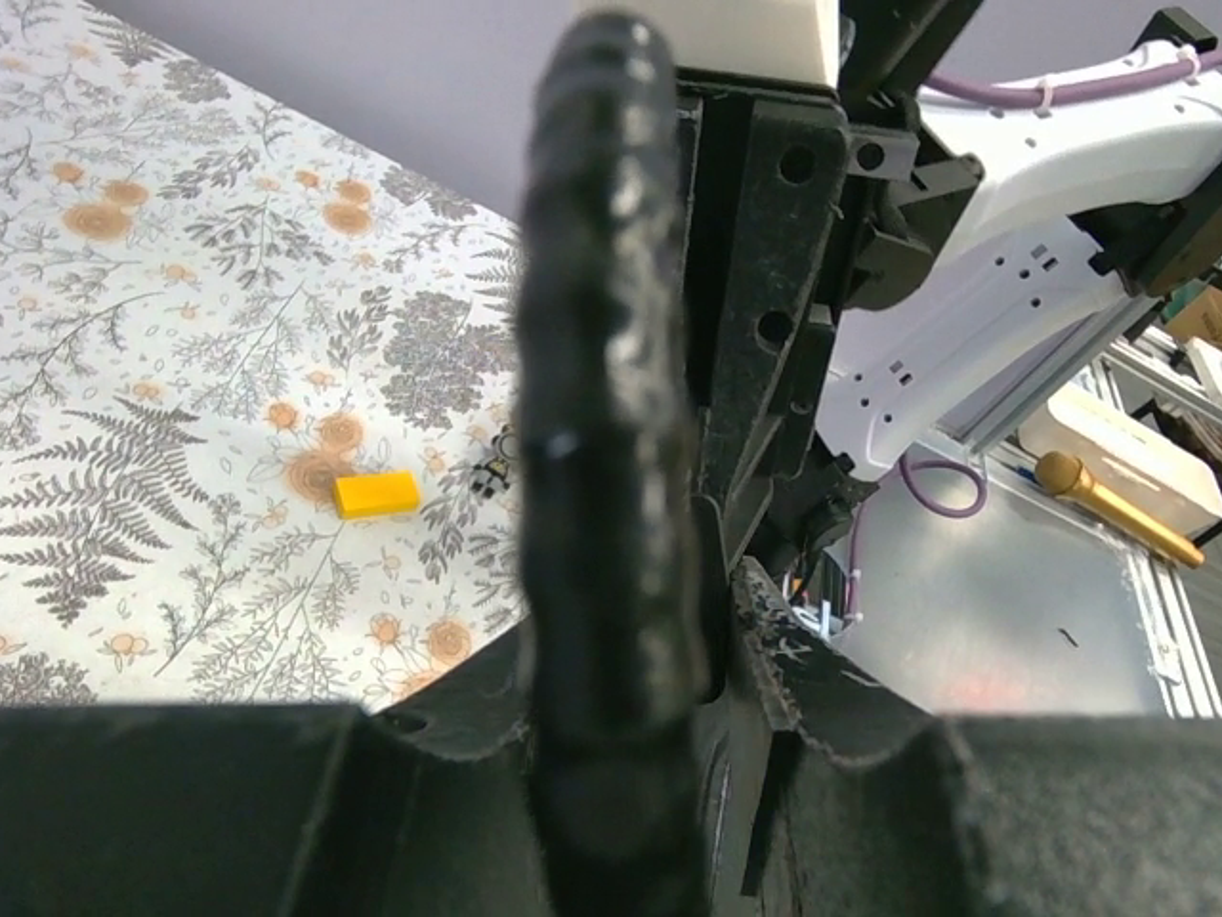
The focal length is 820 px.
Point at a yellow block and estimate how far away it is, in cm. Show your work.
Position in the image: (369, 495)
Edges: (334, 500), (418, 488)
Size in pixels = √((418 - 334)² + (500 - 488)²) = 85 px
Physical size ≈ 5.2 cm
Depth = focal length × physical size / size in pixels = 820 × 5.2 / 85 = 50.2 cm
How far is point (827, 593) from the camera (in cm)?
67.6
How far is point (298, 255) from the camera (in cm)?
65.5
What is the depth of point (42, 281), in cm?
53.9
